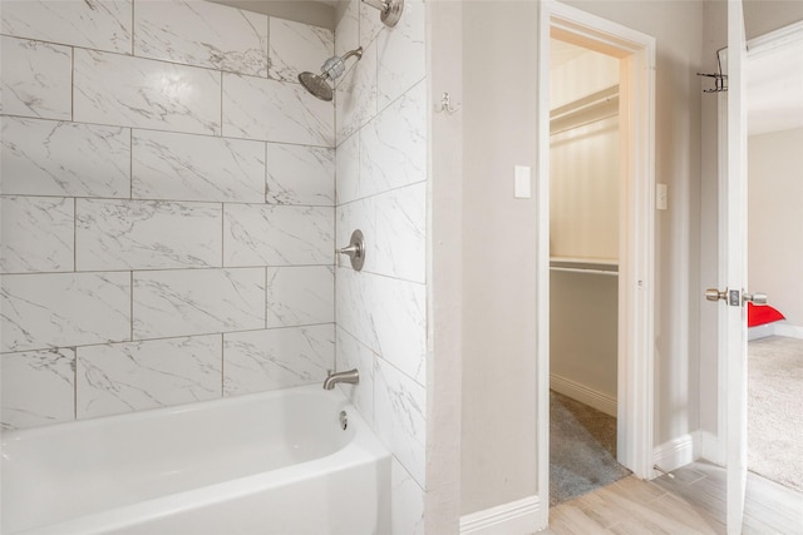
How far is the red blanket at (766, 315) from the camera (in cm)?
373.6
